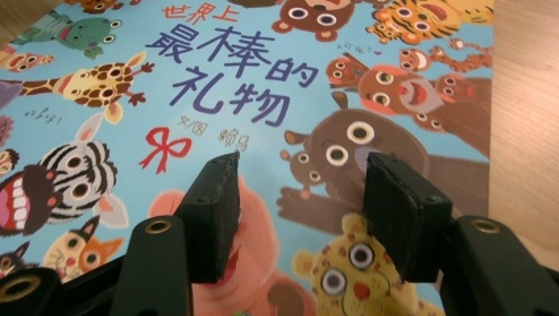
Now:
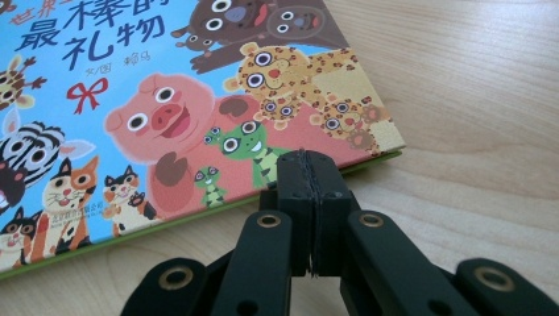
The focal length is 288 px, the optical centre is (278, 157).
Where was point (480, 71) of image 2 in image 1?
out of view
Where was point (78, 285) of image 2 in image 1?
out of view
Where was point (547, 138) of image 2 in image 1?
out of view
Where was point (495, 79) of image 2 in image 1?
out of view
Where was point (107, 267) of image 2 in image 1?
out of view
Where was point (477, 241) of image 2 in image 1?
out of view
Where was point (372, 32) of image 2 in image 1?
[550, 145]
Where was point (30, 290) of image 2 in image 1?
out of view
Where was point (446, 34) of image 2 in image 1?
out of view
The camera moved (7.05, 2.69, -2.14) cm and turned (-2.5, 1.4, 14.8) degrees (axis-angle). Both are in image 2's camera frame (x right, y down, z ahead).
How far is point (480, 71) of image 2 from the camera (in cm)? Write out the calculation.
In image 1: out of view, so can't triangulate
Depth ~ 14.1 cm
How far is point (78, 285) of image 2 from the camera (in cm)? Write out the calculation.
In image 1: out of view, so can't triangulate
Depth ~ 12.4 cm
